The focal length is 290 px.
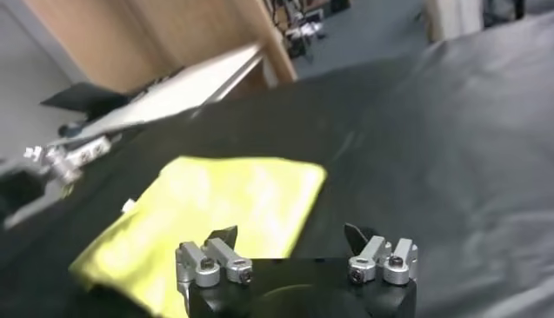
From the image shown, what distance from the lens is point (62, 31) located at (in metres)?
1.740

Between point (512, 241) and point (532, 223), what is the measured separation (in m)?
0.020

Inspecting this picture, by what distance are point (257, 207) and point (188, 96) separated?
0.805 meters

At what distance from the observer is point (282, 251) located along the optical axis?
257 mm

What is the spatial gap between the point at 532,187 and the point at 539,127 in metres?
0.075

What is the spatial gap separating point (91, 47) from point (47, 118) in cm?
66.1

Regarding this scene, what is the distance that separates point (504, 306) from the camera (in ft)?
0.551

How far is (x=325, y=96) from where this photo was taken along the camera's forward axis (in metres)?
0.494

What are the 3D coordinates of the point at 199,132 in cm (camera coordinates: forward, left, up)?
(63.2, 17.0, 5.8)

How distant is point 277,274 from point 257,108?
0.462 m

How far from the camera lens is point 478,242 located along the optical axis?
0.202m

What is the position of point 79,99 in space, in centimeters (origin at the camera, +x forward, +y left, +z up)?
(141.8, 97.9, 29.5)

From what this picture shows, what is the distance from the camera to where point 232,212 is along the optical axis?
0.314 m

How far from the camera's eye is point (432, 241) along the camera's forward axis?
21.6 cm

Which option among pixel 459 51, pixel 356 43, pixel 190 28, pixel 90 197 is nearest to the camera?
pixel 459 51

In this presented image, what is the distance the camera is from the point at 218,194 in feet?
1.138

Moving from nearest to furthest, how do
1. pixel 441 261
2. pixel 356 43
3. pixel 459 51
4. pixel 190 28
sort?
pixel 441 261 → pixel 459 51 → pixel 190 28 → pixel 356 43

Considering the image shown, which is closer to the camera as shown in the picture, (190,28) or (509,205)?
(509,205)

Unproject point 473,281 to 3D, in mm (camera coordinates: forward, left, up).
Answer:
(185, -129, -80)

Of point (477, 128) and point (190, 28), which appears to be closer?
point (477, 128)

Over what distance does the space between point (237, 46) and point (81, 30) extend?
106.4 centimetres

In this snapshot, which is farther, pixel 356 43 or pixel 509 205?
pixel 356 43

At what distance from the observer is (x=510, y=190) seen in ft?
0.724
